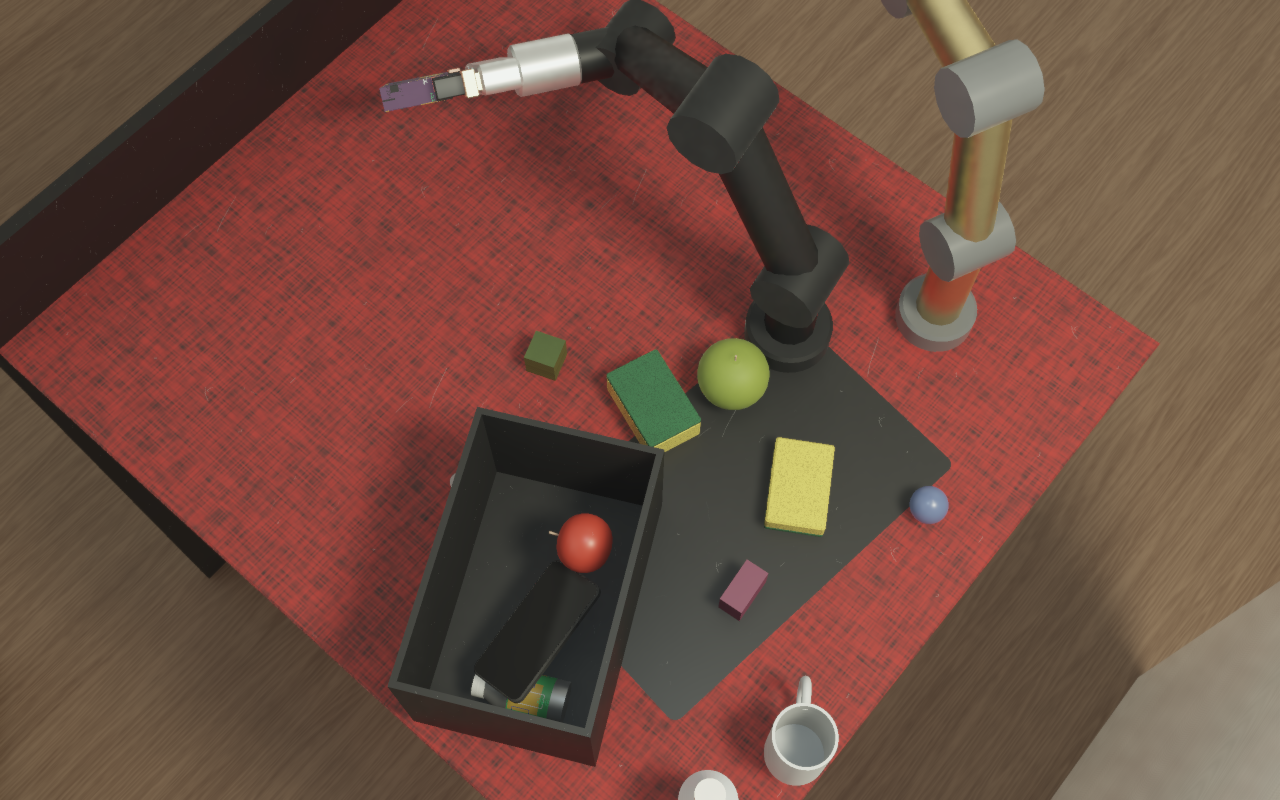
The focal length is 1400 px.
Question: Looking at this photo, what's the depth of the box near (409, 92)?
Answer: 5.3 ft

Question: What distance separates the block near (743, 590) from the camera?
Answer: 5.0 ft

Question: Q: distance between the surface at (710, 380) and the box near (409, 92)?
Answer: 1.6 ft

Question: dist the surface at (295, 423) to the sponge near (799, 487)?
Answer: 1.9 ft

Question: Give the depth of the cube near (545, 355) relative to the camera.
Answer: 5.3 ft

